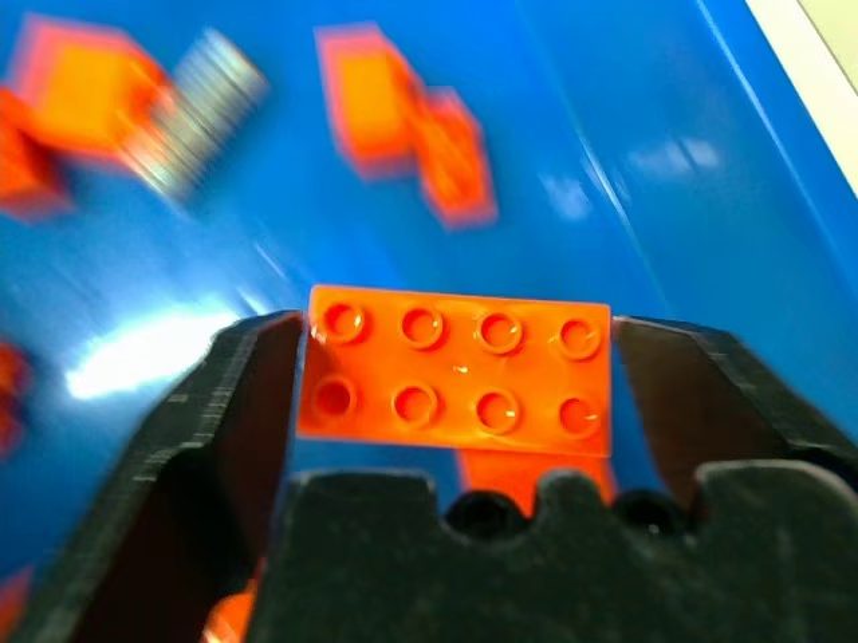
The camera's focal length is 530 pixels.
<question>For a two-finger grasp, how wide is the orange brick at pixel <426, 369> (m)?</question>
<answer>0.03 m</answer>
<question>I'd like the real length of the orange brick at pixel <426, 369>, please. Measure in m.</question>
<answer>0.06 m</answer>
